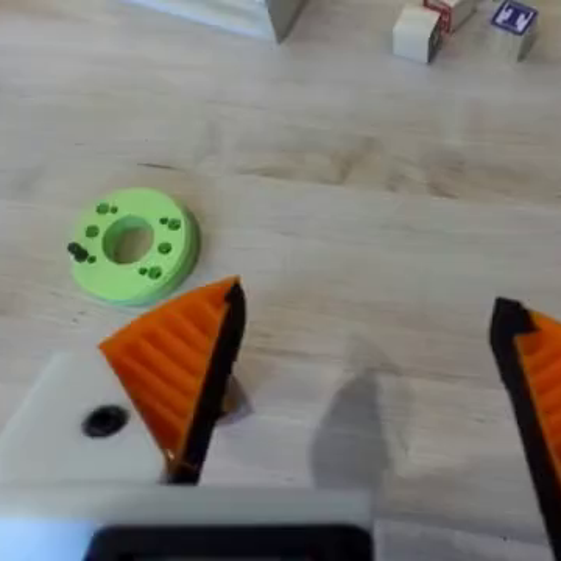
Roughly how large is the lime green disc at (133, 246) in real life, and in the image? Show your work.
Real size: about 8.7 cm
Edges: (69, 246), (198, 246)
Size in pixels = 198 - 69 = 129 px
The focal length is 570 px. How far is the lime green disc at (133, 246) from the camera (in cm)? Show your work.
Distance = focal length * real size / size in pixels = 570 * 8.7 / 129 = 38.4 cm
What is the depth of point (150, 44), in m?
0.497
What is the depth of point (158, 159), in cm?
45.4
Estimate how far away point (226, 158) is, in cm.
45.0
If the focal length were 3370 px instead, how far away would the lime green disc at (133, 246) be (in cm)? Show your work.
Distance = focal length * real size / size in pixels = 3370 * 8.7 / 129 = 227.3 cm
